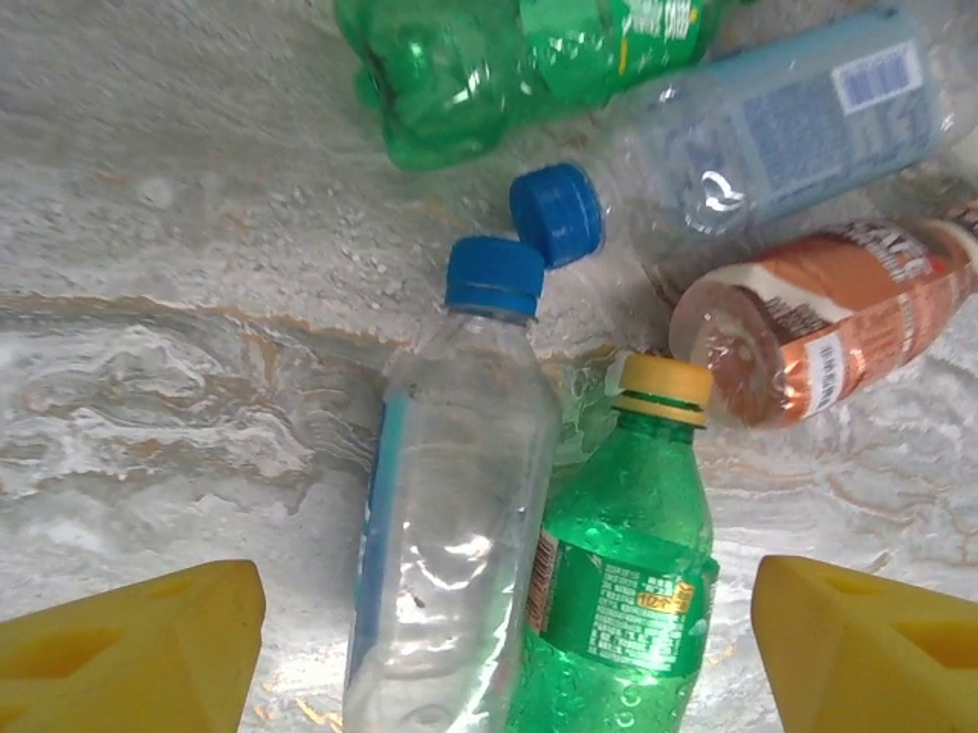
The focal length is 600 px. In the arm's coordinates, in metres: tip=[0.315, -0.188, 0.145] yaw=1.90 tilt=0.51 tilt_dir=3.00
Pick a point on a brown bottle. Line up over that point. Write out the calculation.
Brown bottle: at (825, 321)
Going straight down, the gripper lands at: (436, 493)
Gap right in the picture ≈ 0.118 m
Gap up in the picture ≈ 0.049 m
Picture right, in the arm's axes = (cos(yaw), sin(yaw)) = (cos(1.90), sin(1.90)) = (-0.323, 0.946)
Picture up, in the arm's axes = (-sin(yaw), cos(yaw)) = (-0.946, -0.323)
Move = gap right · picture right + gap up · picture up = 0.118 · (-0.323, 0.946) + 0.049 · (-0.946, -0.323) = (-0.084, 0.096) m
Goal = tip + move = (0.315, -0.188) + (-0.084, 0.096) = (0.231, -0.092) m
Length of the move = √((-0.084)² + 0.096²) = 0.128 m
Lined up before the move (within 0.02 m)? 0.128 ≥ 0.02, so no
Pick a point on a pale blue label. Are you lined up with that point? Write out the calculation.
Pale blue label: at (763, 132)
Going straight down, the gripper lands at: (436, 493)
Gap right in the picture ≈ 0.099 m
Gap up in the picture ≈ 0.108 m
Picture right, in the arm's axes = (cos(yaw), sin(yaw)) = (cos(1.90), sin(1.90)) = (-0.323, 0.946)
Picture up, in the arm's axes = (-sin(yaw), cos(yaw)) = (-0.946, -0.323)
Move = gap right · picture right + gap up · picture up = 0.099 · (-0.323, 0.946) + 0.108 · (-0.946, -0.323) = (-0.134, 0.059) m
Goal = tip + move = (0.315, -0.188) + (-0.134, 0.059) = (0.181, -0.129) m
Length of the move = √((-0.134)² + 0.059²) = 0.146 m
Lined up (within 0.02 m)? 0.146 ≥ 0.02, so no
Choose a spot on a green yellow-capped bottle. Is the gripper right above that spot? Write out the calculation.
Green yellow-capped bottle: at (627, 590)
Going straight down, the gripper lands at: (436, 493)
Gap right in the picture ≈ 0.055 m
Gap up in the picture ≈ -0.030 m
Picture right, in the arm's axes = (cos(yaw), sin(yaw)) = (cos(1.90), sin(1.90)) = (-0.323, 0.946)
Picture up, in the arm's axes = (-sin(yaw), cos(yaw)) = (-0.946, -0.323)
Move = gap right · picture right + gap up · picture up = 0.055 · (-0.323, 0.946) + (-0.030) · (-0.946, -0.323) = (0.011, 0.062) m
Goal = tip + move = (0.315, -0.188) + (0.011, 0.062) = (0.326, -0.126) m
Length of the move = √(0.011² + 0.062²) = 0.063 m
Lined up (within 0.02 m)? 0.063 ≥ 0.02, so no
